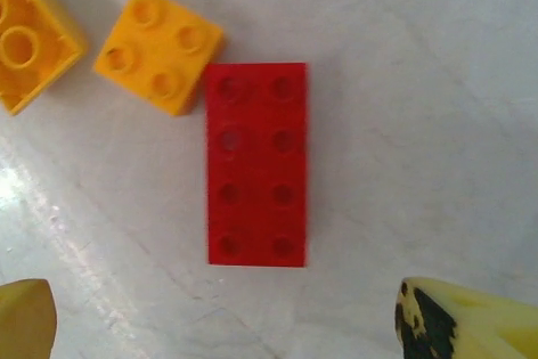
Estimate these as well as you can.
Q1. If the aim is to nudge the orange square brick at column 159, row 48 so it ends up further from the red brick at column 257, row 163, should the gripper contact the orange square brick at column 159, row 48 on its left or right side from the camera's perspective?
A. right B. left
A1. A. right

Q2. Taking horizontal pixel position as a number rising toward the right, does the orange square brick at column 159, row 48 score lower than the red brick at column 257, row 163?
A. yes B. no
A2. A. yes

